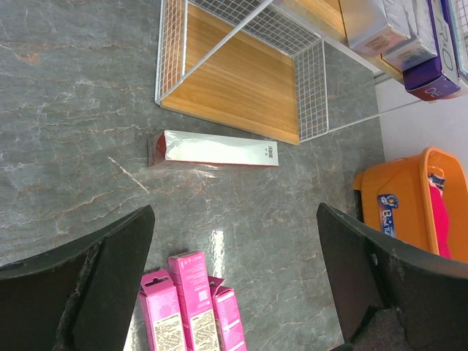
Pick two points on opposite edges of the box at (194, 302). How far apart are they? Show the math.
Physical size ≈ 4.0 cm
Endpoints: (180, 305), (211, 300)
Size in pixels = √((211 − 180)² + (305 − 300)²) = 31 px
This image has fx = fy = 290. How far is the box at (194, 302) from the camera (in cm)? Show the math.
Depth = focal length × physical size ÷ size in pixels = 290 × 4.0 ÷ 31 = 37.4 cm
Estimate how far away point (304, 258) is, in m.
0.545
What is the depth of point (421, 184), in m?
0.554
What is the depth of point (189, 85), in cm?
43.0
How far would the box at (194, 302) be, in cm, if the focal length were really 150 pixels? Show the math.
Depth = focal length × physical size ÷ size in pixels = 150 × 4.0 ÷ 31 = 19.4 cm
